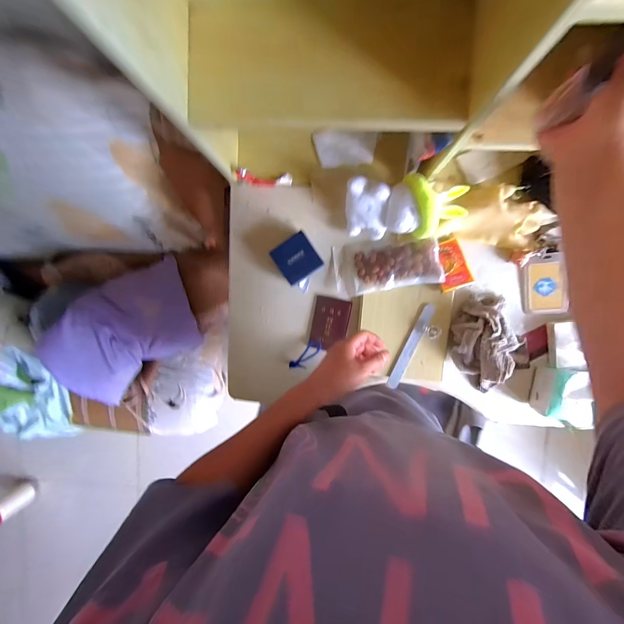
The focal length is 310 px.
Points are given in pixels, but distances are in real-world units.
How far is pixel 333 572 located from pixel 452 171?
2.056 feet

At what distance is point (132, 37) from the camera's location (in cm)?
28.9

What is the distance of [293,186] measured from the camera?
1.973ft

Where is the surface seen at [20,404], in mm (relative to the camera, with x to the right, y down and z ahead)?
(-1010, 322, 1059)

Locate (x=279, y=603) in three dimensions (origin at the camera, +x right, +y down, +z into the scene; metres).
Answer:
(-0.018, 0.163, 0.171)

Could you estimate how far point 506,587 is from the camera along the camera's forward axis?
0.163 meters

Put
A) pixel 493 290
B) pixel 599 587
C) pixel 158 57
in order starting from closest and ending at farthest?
1. pixel 599 587
2. pixel 158 57
3. pixel 493 290

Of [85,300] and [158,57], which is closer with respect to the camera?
[158,57]

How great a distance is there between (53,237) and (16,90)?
0.432 m

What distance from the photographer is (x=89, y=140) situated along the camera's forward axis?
62.7 centimetres

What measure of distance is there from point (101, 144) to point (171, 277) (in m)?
0.372

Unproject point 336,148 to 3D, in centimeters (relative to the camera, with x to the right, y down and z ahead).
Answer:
(4.6, -31.4, 58.5)

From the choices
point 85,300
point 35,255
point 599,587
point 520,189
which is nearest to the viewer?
point 599,587

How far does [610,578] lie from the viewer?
16.8cm

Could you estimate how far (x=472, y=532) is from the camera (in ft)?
0.631

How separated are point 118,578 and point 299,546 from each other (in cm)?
14.8

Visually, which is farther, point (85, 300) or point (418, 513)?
point (85, 300)

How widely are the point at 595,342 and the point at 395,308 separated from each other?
0.334 m

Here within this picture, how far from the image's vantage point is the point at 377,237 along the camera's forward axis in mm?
561

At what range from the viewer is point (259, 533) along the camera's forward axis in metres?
0.213

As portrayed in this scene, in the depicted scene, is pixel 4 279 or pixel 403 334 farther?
pixel 4 279

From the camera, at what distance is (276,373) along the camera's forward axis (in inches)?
25.01

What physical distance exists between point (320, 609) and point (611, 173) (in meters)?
0.394
